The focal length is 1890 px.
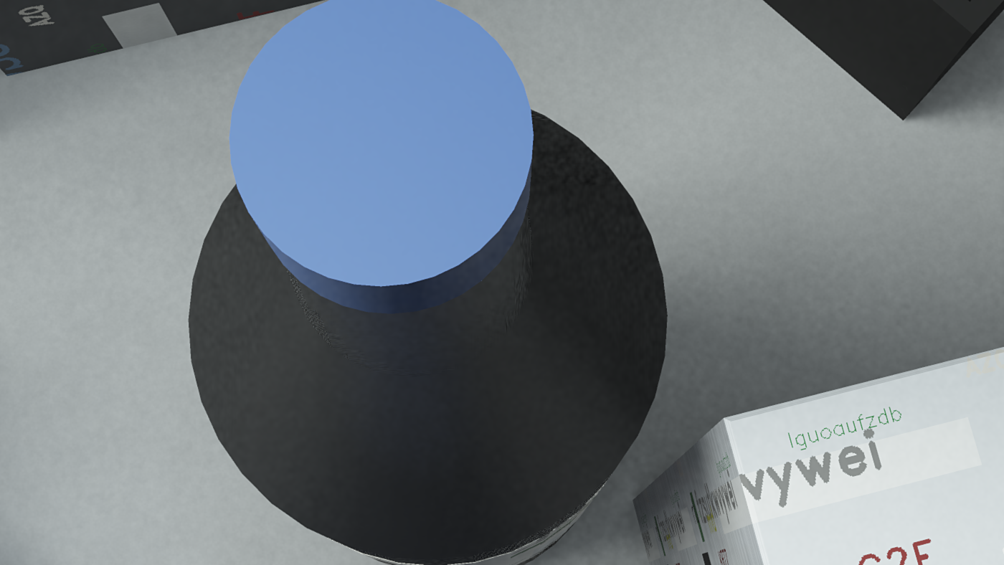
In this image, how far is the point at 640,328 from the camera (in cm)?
28.8

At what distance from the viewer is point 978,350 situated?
486 millimetres

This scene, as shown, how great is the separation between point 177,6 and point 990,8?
0.200 meters

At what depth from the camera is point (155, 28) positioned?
49.1 cm

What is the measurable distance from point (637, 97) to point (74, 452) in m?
0.172

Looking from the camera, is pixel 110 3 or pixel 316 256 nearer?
pixel 316 256

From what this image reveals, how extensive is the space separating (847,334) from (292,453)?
0.242m

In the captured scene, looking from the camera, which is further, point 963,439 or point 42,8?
point 42,8

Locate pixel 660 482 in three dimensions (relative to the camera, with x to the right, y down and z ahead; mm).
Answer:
(33, 42, 398)

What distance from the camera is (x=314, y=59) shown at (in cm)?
18.8

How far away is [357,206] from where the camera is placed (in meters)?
0.185

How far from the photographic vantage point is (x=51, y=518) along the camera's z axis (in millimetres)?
479

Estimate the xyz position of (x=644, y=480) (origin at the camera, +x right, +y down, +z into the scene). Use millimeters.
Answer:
(36, 50, 480)

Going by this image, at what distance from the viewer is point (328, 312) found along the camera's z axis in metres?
0.216

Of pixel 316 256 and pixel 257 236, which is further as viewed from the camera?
pixel 257 236

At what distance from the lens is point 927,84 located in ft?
1.527

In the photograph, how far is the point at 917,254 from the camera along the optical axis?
0.491 metres

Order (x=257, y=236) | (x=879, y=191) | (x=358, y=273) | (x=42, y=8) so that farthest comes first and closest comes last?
(x=879, y=191), (x=42, y=8), (x=257, y=236), (x=358, y=273)

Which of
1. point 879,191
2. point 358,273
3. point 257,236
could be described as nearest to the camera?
point 358,273

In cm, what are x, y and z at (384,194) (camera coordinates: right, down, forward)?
(-1.2, -0.9, 18.5)

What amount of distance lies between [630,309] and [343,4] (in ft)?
0.348

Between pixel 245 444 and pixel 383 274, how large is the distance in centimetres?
11.1
